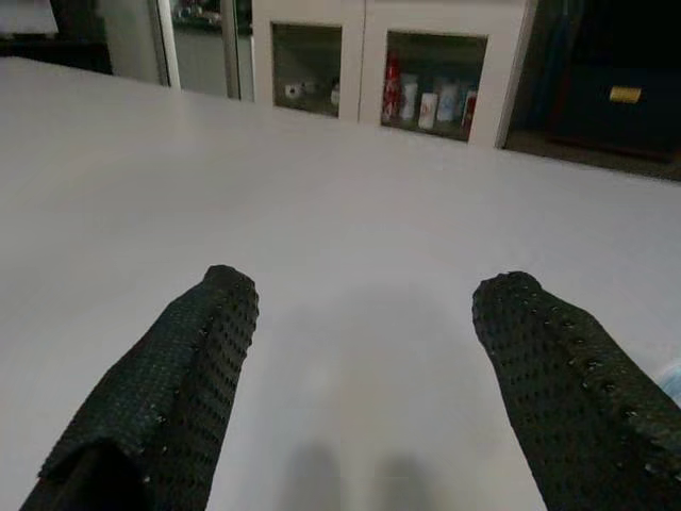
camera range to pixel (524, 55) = 35.8 inches
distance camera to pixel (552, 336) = 2.8 inches
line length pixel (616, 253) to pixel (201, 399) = 12.8 inches
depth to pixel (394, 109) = 44.2 inches
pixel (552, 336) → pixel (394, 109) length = 44.3 inches
